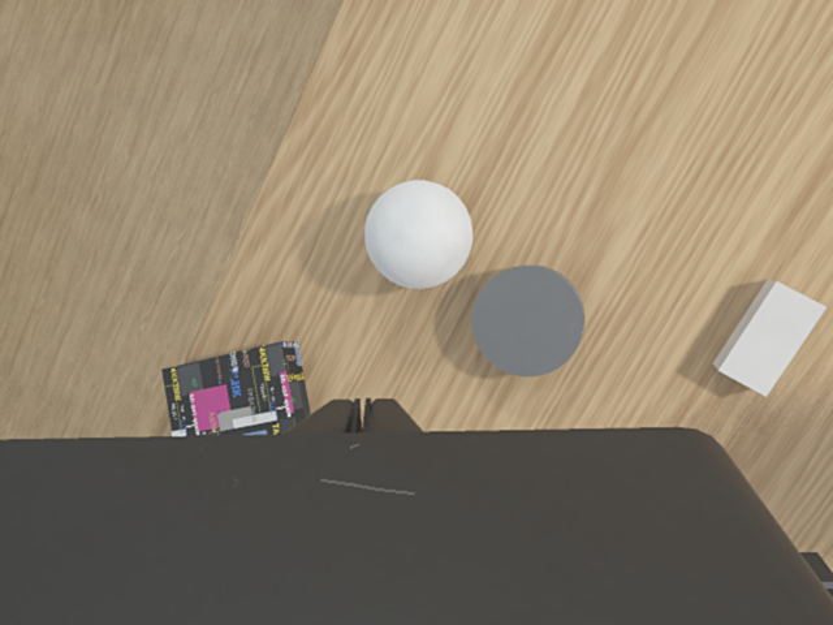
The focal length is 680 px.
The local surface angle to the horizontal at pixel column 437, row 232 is 35 deg.
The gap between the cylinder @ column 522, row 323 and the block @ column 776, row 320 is 6.8 cm.
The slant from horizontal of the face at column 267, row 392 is 8 deg.
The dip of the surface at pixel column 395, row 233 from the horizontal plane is 10 deg.
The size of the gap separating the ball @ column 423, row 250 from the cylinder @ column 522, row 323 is 1.5 cm.
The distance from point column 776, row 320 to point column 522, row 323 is 12.1 cm.
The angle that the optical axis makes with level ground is 74 deg.
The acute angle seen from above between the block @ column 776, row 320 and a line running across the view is 62 deg.
